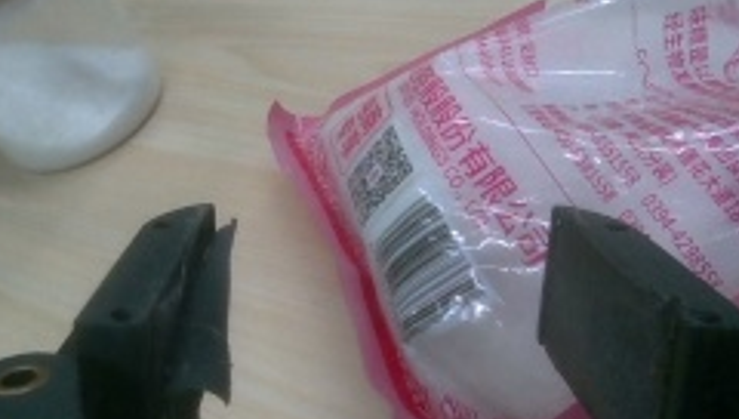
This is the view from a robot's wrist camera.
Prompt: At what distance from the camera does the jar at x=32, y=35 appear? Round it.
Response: 24 cm

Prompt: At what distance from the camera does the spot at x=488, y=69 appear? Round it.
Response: 17 cm

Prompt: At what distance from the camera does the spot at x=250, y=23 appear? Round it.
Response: 32 cm

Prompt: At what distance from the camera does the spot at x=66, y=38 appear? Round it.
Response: 25 cm

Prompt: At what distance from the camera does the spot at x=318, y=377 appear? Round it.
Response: 18 cm

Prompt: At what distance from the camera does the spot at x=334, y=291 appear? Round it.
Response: 20 cm

